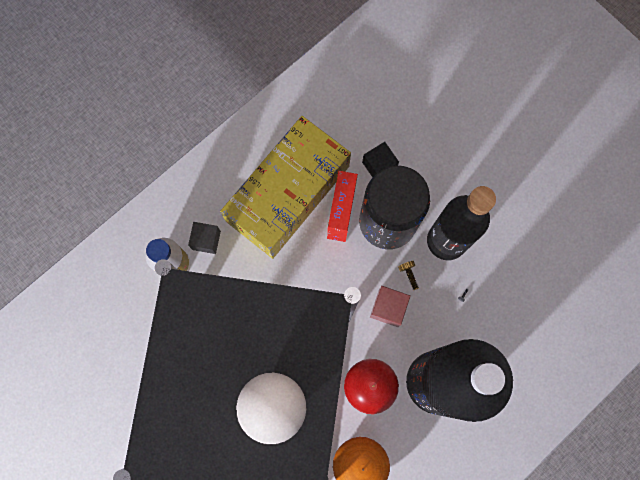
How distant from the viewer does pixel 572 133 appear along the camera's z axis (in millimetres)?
1073

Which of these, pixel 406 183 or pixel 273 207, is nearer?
pixel 406 183

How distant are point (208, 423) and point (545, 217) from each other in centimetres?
58.5

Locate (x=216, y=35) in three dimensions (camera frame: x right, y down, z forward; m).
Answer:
(-0.291, -0.574, 1.995)

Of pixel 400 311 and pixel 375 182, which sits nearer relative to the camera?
pixel 375 182

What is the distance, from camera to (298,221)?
100.4 cm

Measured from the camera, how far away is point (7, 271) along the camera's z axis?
185.6 centimetres

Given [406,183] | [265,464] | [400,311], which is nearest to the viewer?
[265,464]

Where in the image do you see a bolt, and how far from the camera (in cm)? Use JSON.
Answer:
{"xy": [409, 273], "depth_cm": 101.2}

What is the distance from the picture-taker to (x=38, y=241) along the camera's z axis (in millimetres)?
1873

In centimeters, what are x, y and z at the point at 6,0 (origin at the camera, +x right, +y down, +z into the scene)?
(-88.9, -67.9, 201.7)

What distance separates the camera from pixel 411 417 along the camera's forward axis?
98.7 centimetres

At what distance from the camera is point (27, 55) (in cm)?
198.2

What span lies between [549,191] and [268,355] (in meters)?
0.529

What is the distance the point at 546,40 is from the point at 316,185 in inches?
17.44

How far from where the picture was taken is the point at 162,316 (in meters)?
0.770

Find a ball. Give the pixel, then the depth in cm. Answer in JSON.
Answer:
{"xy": [271, 408], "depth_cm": 68.2}

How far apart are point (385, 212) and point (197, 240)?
279 mm

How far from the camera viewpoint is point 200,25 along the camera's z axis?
2.002 meters
